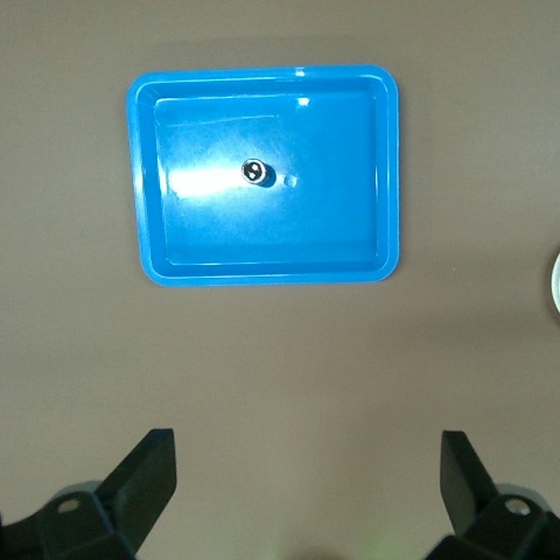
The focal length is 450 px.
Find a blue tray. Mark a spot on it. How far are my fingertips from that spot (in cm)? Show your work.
Where the fingertips would meet: at (307, 456), depth ≈ 16.4 cm
Blue tray: at (268, 266), depth ≈ 60.4 cm
Forward = object depth − fingertip depth = 60.4 − 16.4 = 44.0 cm
Right of the fingertips ≈ -7.9 cm
Down from the fingertips ≈ -8.7 cm
Total distance = √(forward² + right² + down²) = √(44.0² + (-7.9)² + (-8.7)²) = 45.5 cm
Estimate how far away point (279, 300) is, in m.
0.62
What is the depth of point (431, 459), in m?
0.66
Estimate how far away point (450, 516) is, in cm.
13.4
